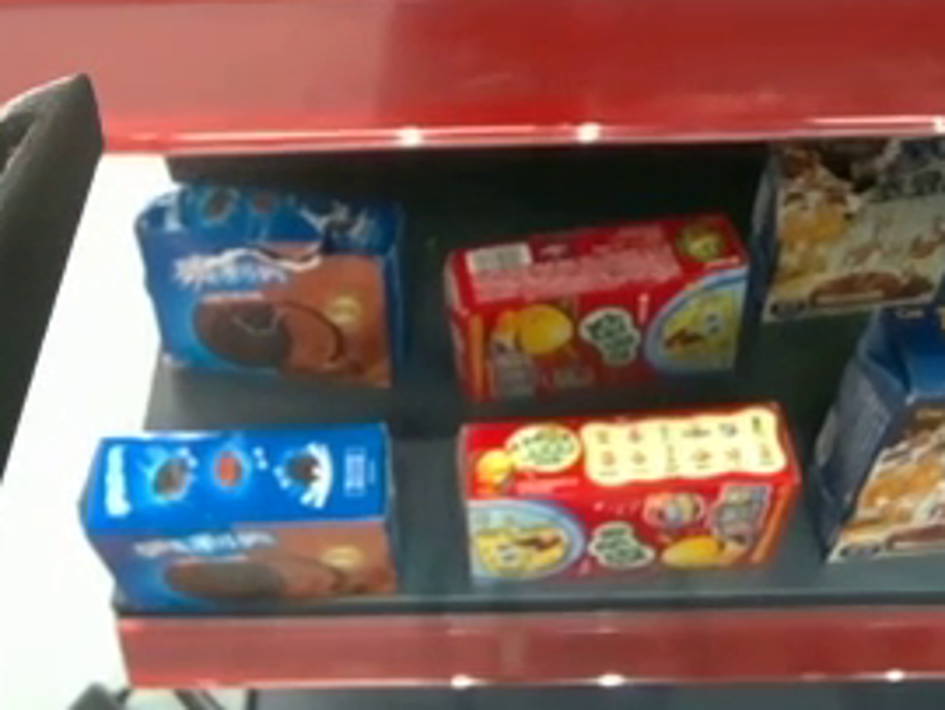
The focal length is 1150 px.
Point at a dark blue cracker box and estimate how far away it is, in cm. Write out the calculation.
Position in the image: (236, 515)
Edges: (85, 526), (390, 512)
Size in pixels = √((390 − 85)² + (526 − 512)²) = 305 px
Real size ≈ 13.1 cm
Distance = focal length × real size / size in pixels = 1150 × 13.1 / 305 = 49.4 cm
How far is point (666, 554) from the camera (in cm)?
53.3
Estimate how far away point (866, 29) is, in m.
0.248
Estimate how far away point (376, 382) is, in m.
0.619
